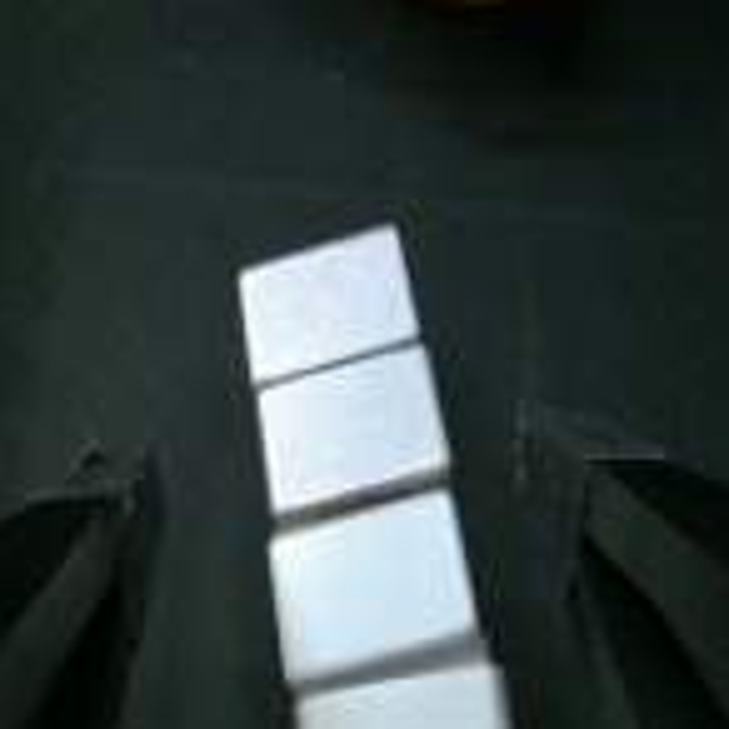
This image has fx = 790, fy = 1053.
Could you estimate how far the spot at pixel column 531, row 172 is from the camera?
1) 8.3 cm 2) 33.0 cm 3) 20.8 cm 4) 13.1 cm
3)
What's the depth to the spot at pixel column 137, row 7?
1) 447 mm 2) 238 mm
2)
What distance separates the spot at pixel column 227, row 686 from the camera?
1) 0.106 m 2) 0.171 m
2)
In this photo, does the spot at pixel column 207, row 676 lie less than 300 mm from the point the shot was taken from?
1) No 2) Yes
2)
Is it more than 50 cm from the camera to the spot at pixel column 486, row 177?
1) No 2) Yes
1)
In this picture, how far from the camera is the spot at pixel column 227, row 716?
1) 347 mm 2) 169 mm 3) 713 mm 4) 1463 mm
2)
